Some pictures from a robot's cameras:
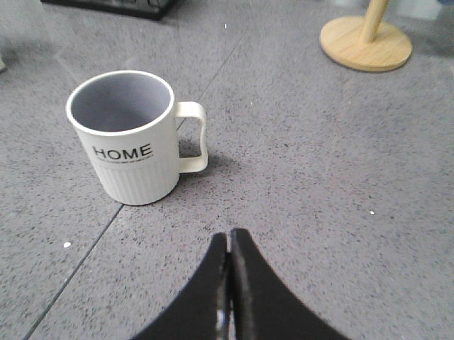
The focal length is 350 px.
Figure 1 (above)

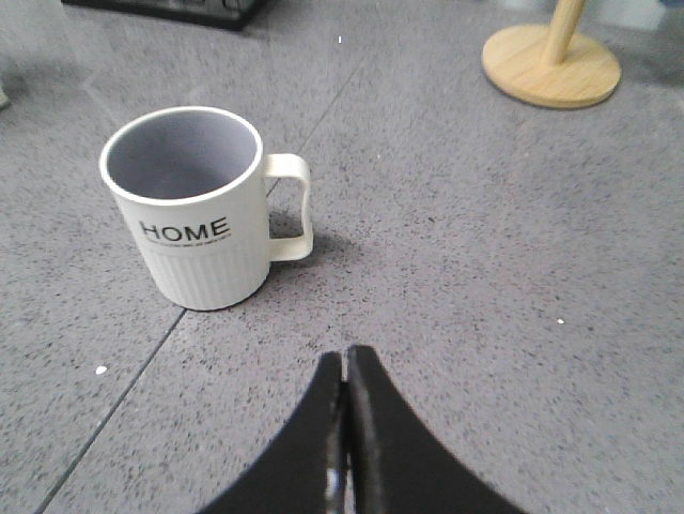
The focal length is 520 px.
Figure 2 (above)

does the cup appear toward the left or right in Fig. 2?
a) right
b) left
b
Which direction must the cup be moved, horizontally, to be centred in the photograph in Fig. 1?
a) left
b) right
b
